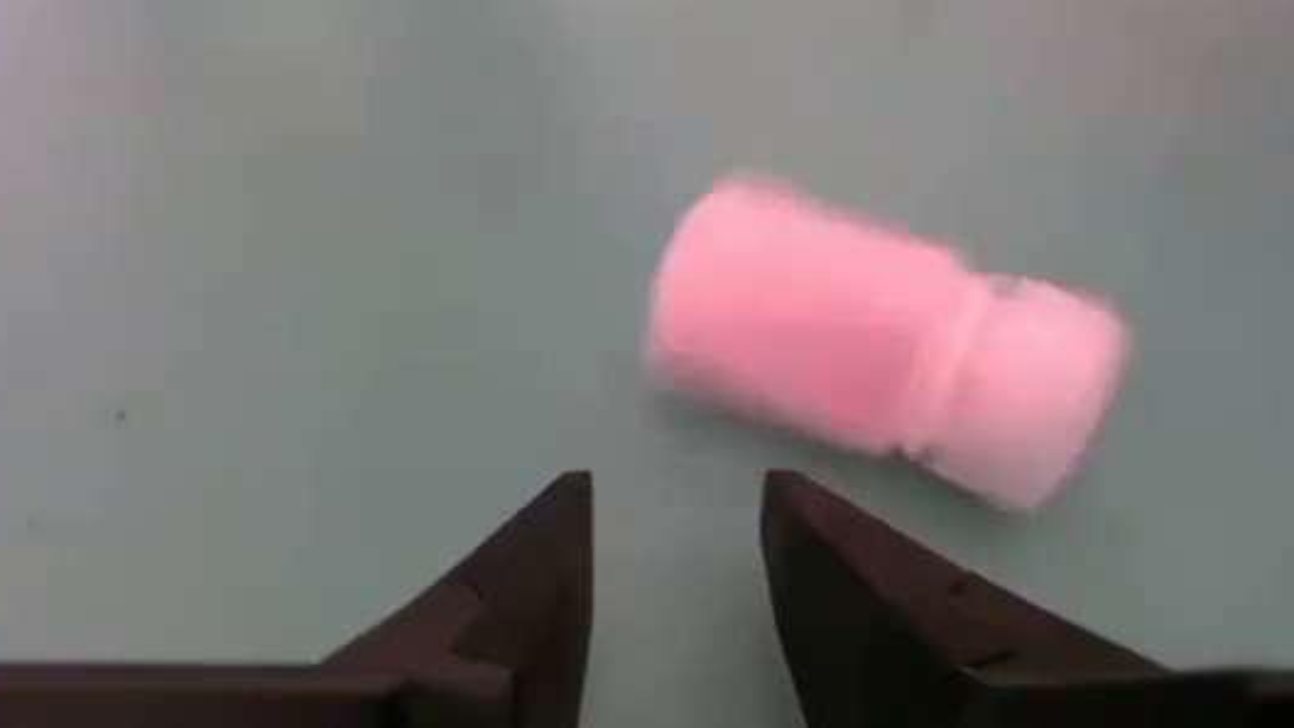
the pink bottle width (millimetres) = 35
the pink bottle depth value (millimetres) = 117
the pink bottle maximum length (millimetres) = 65
